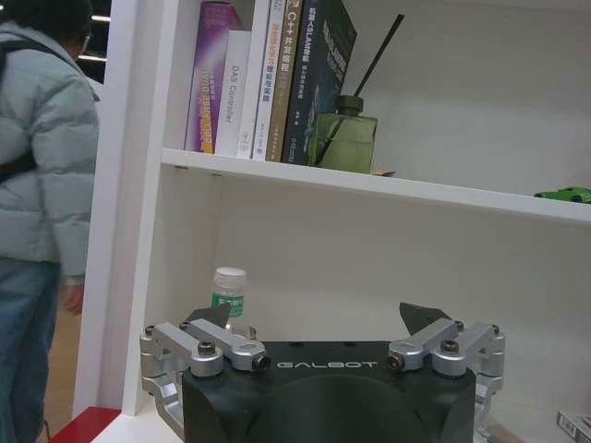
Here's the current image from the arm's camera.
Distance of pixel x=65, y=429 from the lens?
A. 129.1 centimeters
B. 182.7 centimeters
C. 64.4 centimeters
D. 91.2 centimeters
C.
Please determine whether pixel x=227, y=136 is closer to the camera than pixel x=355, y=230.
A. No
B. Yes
B.
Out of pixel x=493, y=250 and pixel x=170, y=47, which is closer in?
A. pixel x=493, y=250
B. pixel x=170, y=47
B.
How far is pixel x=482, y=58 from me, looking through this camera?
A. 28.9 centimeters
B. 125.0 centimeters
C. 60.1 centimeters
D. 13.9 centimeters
C.
